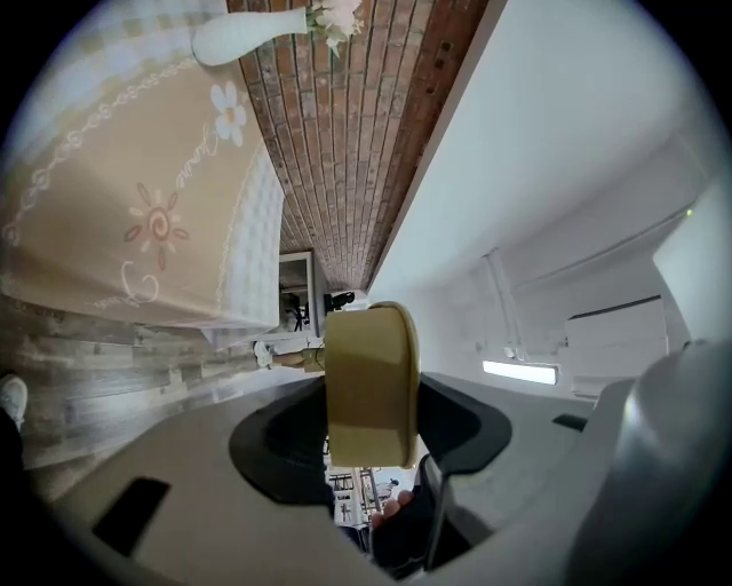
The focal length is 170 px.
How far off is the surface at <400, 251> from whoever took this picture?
1.60 m
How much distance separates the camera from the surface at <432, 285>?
3.27 m
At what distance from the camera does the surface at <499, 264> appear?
1.79 m
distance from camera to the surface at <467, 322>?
2.92 m
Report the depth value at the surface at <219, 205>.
0.26 m
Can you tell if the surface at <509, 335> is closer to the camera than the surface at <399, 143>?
No
